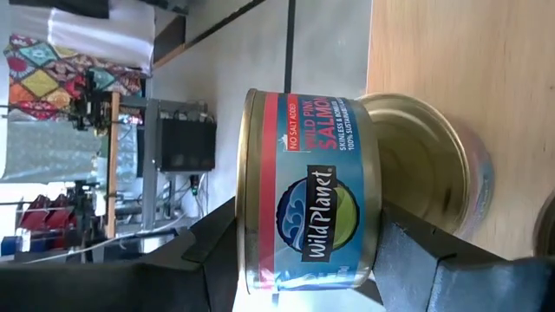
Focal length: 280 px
Operator: I'm about to grab the gold-lidded tin seen at <309, 198>. How wide is it?
Robot: 4.4 cm
Operator: How long is it, the gold-lidded tin seen at <309, 198>?
Robot: 6.6 cm
Operator: the depth at the gold-lidded tin seen at <309, 198>?
Robot: 8.4 cm
